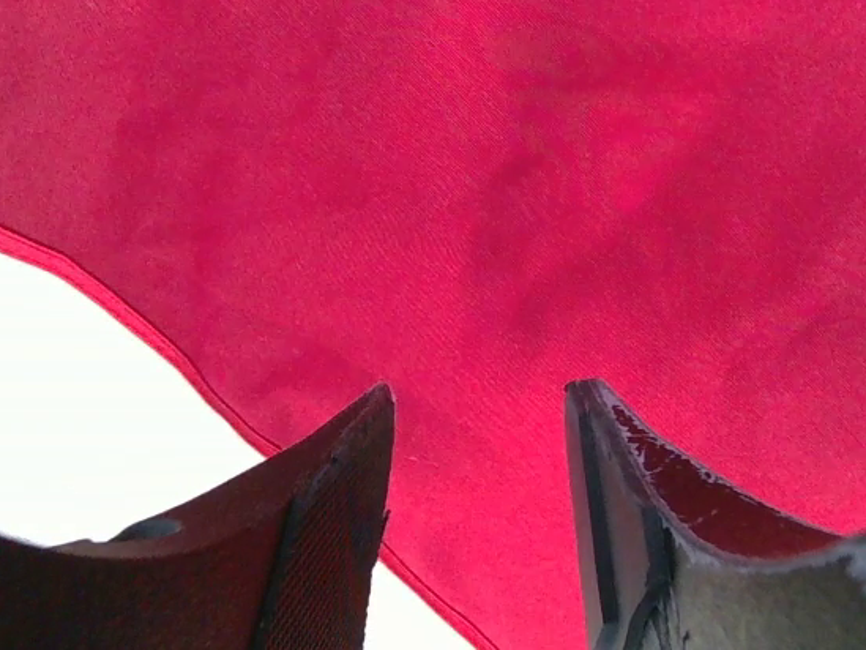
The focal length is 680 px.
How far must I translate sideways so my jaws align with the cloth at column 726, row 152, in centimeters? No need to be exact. Roughly 5 centimeters to the right for the cloth at column 726, row 152.
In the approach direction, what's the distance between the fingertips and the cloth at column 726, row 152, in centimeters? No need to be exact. That'd be 4 centimeters.
